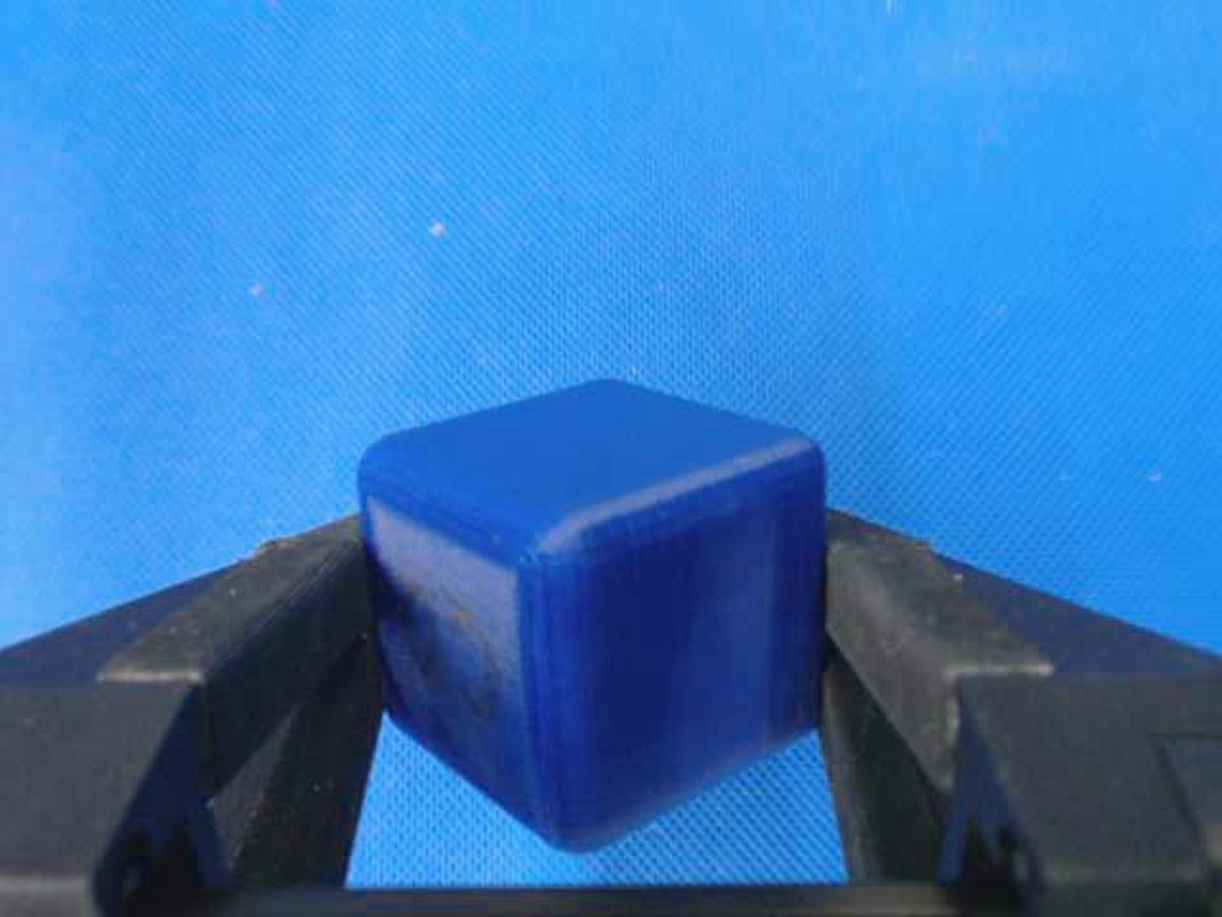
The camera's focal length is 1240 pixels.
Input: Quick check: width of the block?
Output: about 0.049 meters
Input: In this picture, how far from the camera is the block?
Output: about 0.114 meters
